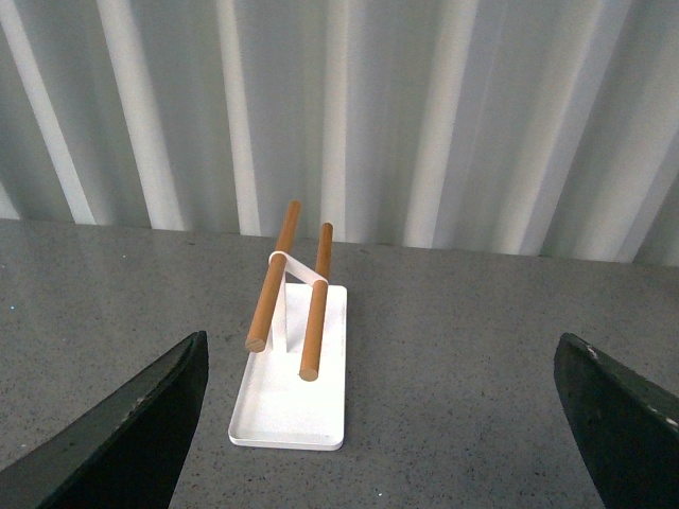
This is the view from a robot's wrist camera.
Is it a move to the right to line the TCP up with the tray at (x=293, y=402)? No
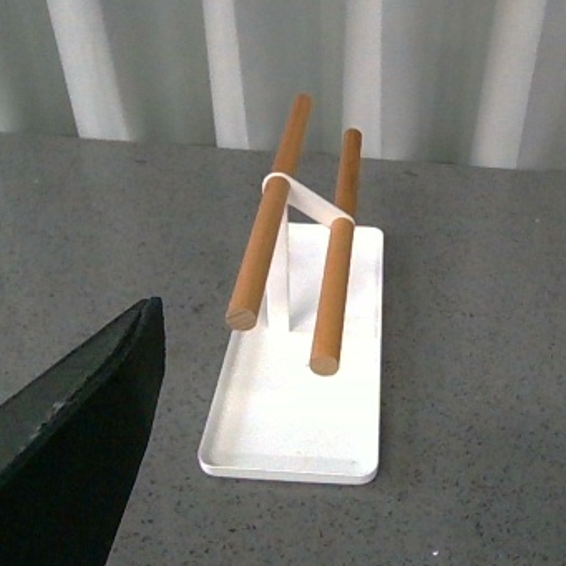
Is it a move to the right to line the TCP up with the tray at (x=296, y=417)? No
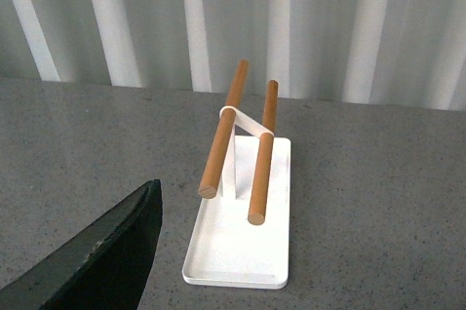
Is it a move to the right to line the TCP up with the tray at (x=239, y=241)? No
